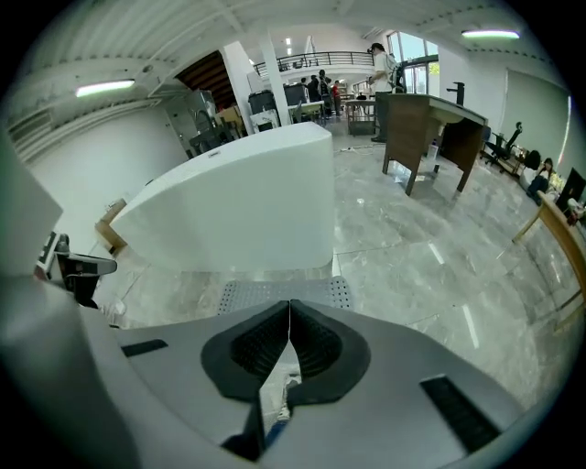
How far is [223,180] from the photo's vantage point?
355mm

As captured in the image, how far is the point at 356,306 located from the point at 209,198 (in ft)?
2.269

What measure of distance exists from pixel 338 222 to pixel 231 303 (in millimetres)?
787

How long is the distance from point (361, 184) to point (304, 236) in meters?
0.937

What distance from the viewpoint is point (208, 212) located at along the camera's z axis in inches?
17.15

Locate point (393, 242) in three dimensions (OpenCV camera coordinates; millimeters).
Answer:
(577, 65, 669)

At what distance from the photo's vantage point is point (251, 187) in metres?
0.373

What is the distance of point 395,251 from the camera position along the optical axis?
0.629 m

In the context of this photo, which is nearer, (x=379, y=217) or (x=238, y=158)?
(x=238, y=158)

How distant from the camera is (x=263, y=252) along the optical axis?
0.605 m

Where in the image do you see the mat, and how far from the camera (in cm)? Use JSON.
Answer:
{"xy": [284, 294], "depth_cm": 61.3}

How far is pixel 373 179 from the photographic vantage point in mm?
1146

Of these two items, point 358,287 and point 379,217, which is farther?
point 379,217

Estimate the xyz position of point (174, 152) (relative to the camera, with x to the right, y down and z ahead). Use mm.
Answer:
(-3566, -2403, 3131)

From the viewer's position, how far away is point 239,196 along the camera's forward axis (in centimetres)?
39.4

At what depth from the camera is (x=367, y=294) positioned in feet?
1.731

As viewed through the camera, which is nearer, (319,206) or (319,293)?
(319,206)

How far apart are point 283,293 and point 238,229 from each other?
1.191 ft
